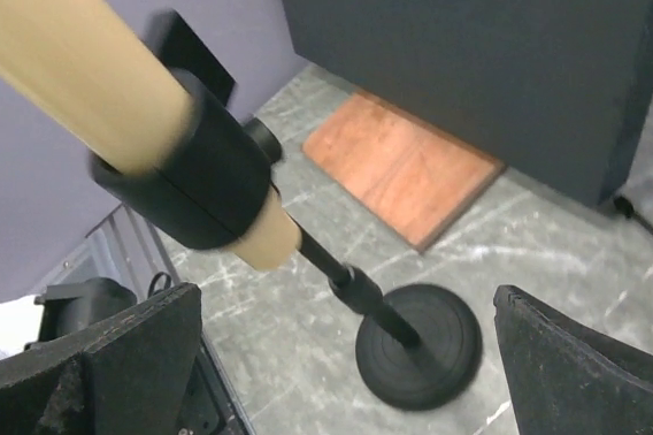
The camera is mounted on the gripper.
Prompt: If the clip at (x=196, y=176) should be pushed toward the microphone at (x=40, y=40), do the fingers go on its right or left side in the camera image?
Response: right

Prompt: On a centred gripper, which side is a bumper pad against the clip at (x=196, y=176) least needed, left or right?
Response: right

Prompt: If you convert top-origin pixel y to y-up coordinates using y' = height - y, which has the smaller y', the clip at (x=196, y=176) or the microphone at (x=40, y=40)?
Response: the clip

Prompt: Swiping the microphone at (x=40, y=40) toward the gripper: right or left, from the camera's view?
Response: right

